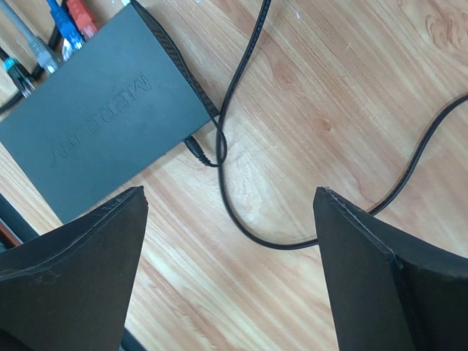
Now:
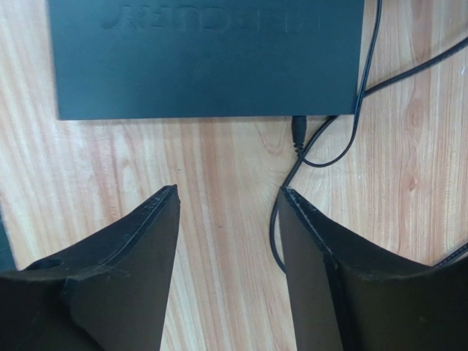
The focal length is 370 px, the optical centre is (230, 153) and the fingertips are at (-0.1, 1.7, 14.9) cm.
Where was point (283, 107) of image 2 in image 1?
[164, 144]
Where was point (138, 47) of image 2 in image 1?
[72, 165]
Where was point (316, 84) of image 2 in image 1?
[173, 117]
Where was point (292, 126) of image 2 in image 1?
[188, 148]
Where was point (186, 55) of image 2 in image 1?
[94, 153]
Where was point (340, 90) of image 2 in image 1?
[190, 108]
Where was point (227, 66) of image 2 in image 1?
[117, 144]
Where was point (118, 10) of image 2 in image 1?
[52, 153]
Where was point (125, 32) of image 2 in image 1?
[62, 162]
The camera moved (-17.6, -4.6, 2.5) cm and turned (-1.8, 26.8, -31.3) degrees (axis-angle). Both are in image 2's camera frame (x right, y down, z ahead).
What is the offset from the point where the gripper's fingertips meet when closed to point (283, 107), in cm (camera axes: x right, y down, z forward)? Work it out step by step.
Same point in image 1: (164, 144)
Lens distortion: small
Without the rotation = (164, 144) rotated by (1.8, -26.8, 31.3) degrees = (-15, 36)
Shift in x = -15 − 283 = -298 px
Pixels from centre = -15 − 230 = -245 px
Depth = (focal length × move right − pixels from centre × move ahead) ÷ shift = (370 × (-17.6) − (-245) × 2.5) ÷ (-298) = (-6512 − (-612.5)) ÷ (-298) = -5899.5 ÷ (-298) = 19.8 cm
Right of the camera = (x − centre x) × depth ÷ focal length = (283 − 230) × 19.8 ÷ 370 = 2.8 cm
Down from the camera = (y − centre y) × depth ÷ focal length = (107 − 153) × 19.8 ÷ 370 = -2.5 cm
Offset = (right, down, depth) − fingertips = (2.8, -2.5, 19.8) − (-0.1, 1.7, 14.9) = (2.9, -4.2, 4.9) cm
Between the fingers? no
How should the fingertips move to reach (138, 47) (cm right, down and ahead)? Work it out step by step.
Same point in image 1: (72, 165)
Lens distortion: small
Without the rotation = (72, 165) rotated by (1.8, -26.8, 31.3) degrees = (-168, -22)
Shift in x = -168 − 138 = -306 px
Pixels from centre = -168 − 230 = -398 px
Depth = (focal length × move right − pixels from centre × move ahead) ÷ shift = (370 × (-17.6) − (-398) × 2.5) ÷ (-306) = (-6512 − (-995)) ÷ (-306) = -5517 ÷ (-306) = 18.0 cm
Right of the camera = (x − centre x) × depth ÷ focal length = (138 − 230) × 18.0 ÷ 370 = -4.5 cm
Down from the camera = (y − centre y) × depth ÷ focal length = (47 − 153) × 18.0 ÷ 370 = -5.2 cm
Offset = (right, down, depth) − fingertips = (-4.5, -5.2, 18.0) − (-0.1, 1.7, 14.9) = (-4.4, -6.9, 3.1) cm
Between the fingers? no
